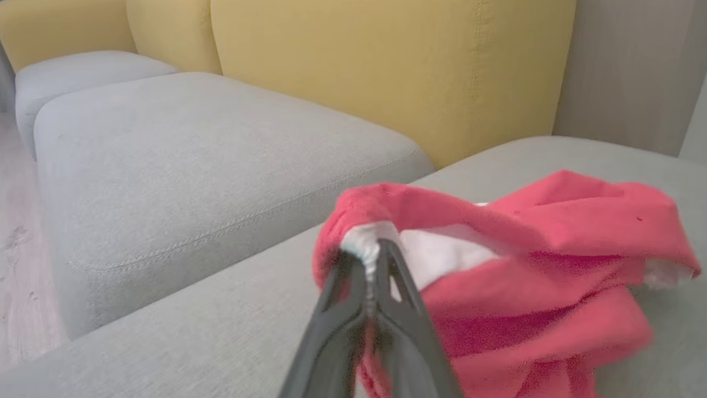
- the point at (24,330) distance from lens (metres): 0.8
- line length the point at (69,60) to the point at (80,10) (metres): 0.5
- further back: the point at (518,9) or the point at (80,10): point at (80,10)
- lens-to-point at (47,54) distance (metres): 2.1
